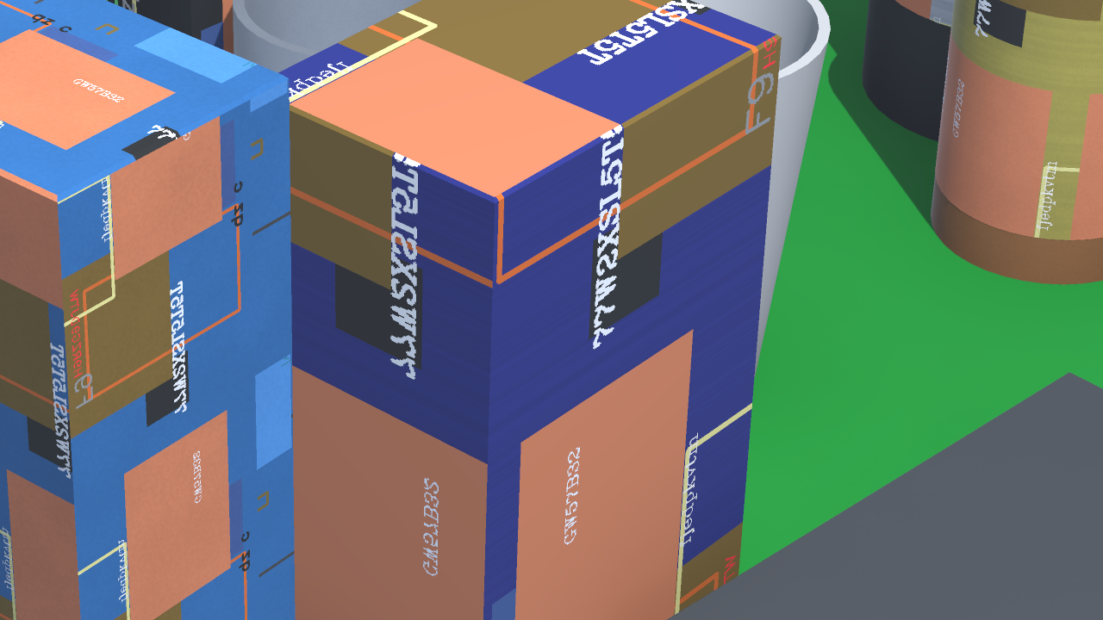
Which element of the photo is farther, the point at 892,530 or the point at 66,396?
the point at 892,530

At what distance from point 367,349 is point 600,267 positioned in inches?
2.12

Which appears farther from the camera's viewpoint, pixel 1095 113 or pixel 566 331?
pixel 1095 113

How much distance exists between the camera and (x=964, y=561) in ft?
2.59

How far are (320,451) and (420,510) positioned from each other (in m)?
0.03

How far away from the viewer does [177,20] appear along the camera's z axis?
877mm

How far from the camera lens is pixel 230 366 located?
611mm

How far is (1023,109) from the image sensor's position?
0.92m

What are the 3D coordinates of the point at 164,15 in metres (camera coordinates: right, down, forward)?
(-0.104, -0.079, 0.881)

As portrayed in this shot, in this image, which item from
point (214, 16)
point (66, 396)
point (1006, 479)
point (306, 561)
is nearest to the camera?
point (66, 396)

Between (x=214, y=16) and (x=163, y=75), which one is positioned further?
(x=214, y=16)

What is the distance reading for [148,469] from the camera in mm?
602

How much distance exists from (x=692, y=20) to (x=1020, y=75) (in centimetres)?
20.2

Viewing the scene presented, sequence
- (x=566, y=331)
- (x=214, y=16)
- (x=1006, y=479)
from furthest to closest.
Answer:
(x=214, y=16) → (x=1006, y=479) → (x=566, y=331)

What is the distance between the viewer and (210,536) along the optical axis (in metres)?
0.63

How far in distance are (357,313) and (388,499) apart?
0.151 ft

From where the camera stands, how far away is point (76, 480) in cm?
58.6

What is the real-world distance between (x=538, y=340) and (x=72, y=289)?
6.15 inches

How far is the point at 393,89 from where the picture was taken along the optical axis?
705mm

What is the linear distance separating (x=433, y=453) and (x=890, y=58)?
348 millimetres

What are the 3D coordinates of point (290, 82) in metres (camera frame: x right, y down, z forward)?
(-0.056, -0.049, 0.706)

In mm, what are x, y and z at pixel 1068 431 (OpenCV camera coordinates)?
(132, 31, 838)

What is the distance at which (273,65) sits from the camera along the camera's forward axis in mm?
845
